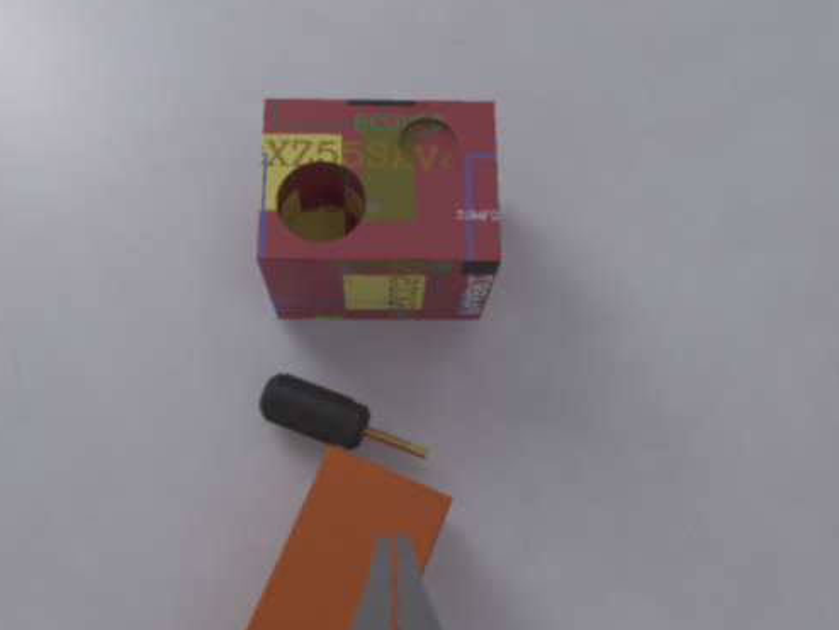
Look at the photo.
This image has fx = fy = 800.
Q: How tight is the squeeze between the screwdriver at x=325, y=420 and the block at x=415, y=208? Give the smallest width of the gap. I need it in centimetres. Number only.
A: 3.1
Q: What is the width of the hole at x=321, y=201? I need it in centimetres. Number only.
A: 3.8
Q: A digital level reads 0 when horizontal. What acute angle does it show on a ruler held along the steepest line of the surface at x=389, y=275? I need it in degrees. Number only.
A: 90
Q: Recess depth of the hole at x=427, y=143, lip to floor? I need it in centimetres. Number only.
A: 0.4
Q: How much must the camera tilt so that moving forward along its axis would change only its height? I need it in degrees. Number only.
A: 20
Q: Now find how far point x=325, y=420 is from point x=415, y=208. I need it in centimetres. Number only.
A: 10.2
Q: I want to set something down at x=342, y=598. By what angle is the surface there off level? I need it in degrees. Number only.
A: 0
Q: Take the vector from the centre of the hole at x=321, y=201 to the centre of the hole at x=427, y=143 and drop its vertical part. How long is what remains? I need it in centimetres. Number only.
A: 5.3
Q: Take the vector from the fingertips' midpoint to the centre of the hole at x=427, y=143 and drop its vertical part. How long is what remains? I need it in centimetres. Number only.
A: 18.0
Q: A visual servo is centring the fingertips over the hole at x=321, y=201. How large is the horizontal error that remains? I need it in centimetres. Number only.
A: 15.4
